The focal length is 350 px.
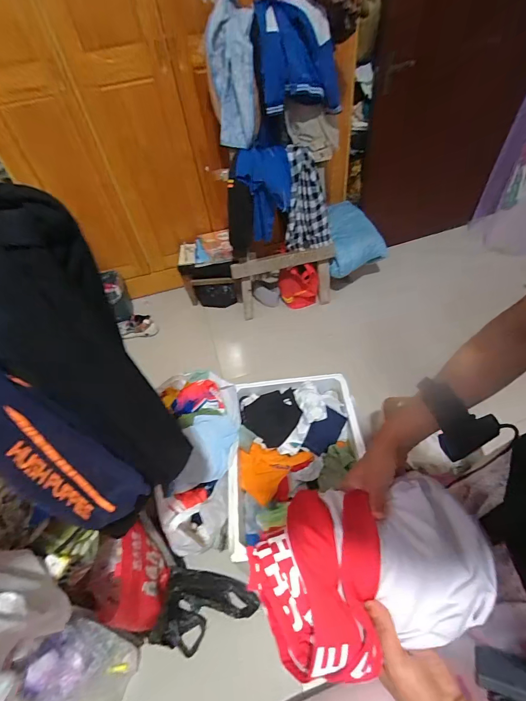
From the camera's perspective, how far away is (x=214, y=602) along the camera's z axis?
103.6 centimetres

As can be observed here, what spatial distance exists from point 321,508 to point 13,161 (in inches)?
71.83

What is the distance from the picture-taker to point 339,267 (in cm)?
176.0

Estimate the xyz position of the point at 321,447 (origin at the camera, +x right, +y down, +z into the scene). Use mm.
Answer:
(199, 329, 1164)

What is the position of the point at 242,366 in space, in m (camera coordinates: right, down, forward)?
(-0.115, 0.093, 1.966)

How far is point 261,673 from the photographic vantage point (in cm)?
92.6

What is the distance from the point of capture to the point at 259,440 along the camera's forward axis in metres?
1.201

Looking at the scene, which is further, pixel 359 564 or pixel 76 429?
pixel 76 429

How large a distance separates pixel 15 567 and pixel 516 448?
2.814ft

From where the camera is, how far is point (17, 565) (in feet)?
2.105

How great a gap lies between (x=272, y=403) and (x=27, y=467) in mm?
861

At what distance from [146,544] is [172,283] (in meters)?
1.404

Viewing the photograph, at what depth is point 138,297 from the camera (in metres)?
1.968

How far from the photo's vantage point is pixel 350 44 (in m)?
1.424

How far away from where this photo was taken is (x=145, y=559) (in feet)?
3.067

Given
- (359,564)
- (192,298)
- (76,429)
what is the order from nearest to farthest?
(359,564) < (76,429) < (192,298)

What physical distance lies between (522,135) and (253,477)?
2.443 metres

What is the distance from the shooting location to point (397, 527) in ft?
1.237

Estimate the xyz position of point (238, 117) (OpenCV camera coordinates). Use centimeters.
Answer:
(-9.2, -89.2, 132.6)

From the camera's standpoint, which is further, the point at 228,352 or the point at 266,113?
the point at 228,352

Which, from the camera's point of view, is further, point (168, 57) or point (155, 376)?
point (155, 376)

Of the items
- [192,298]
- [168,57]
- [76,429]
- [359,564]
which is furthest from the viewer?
[192,298]

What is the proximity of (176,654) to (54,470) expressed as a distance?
0.836m
